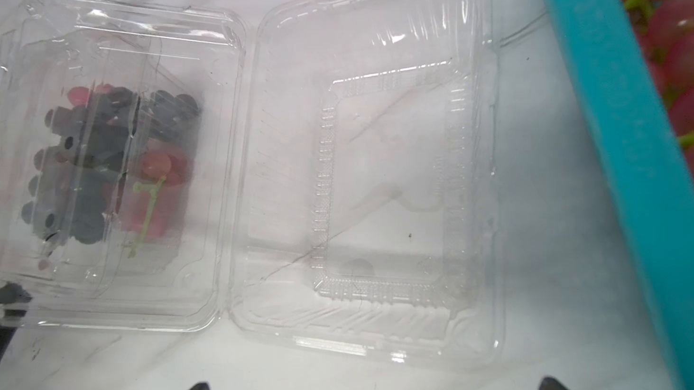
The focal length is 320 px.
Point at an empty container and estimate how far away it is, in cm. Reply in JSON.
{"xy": [383, 174], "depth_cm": 20.6}
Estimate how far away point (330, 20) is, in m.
0.24
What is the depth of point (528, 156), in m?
0.18
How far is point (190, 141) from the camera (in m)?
0.27
